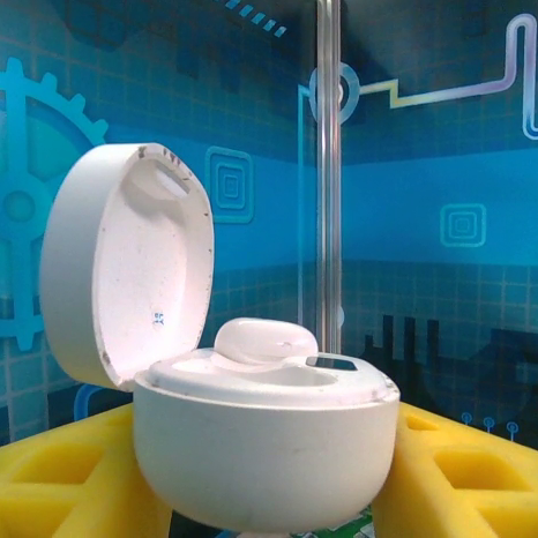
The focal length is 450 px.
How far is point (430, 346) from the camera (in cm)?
83.3
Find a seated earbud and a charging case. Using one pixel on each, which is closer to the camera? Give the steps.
Seated earbud: at (263, 341), depth: about 9.1 cm
Charging case: at (266, 447), depth: about 5.8 cm
Compare the depths: 5.8 < 9.1
Closer: charging case
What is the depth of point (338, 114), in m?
0.902
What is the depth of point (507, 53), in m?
0.728
